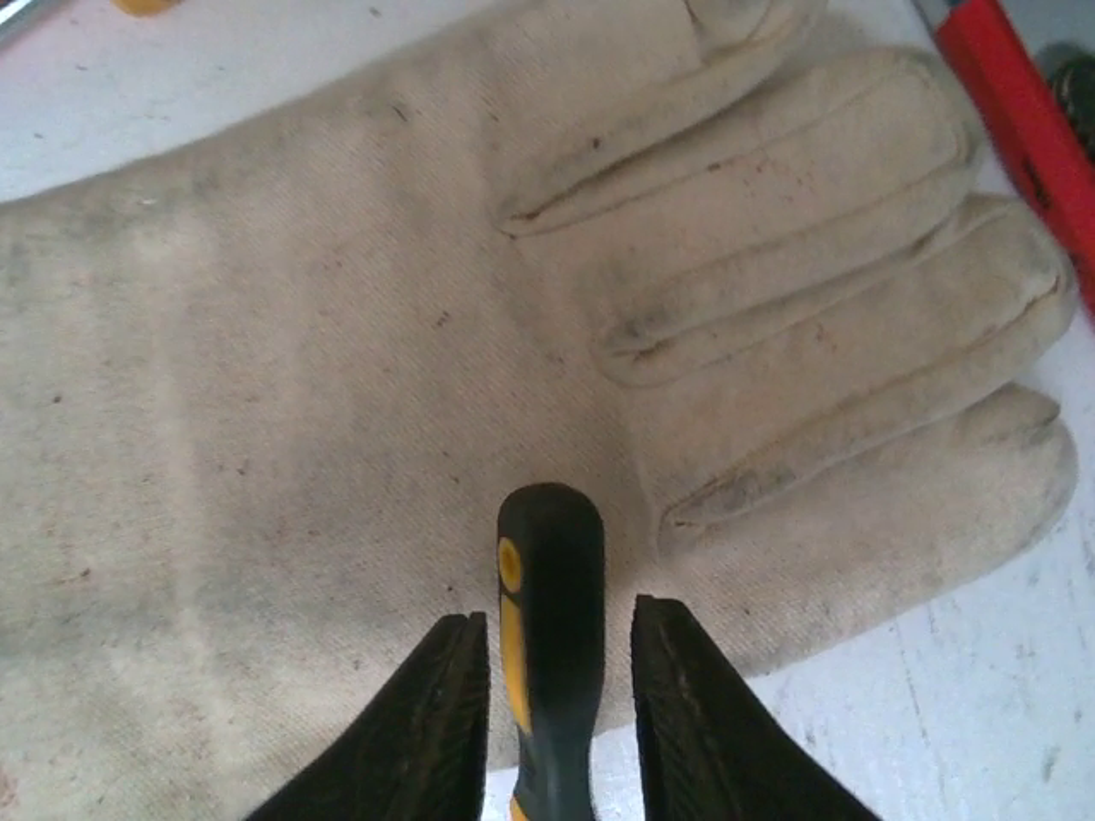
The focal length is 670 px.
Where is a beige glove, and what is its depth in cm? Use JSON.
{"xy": [515, 257], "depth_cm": 12.2}
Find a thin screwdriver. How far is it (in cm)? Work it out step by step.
Pixel: (550, 525)
Endpoints: (502, 652), (603, 652)
Span in pixels = 603 - 502 = 101 px
True span: about 1.6 cm
Depth = focal length * true span / span in pixels = 670 * 1.6 / 101 = 10.6 cm
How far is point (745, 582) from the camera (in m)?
0.118
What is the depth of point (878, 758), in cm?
13.8
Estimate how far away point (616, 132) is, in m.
0.123
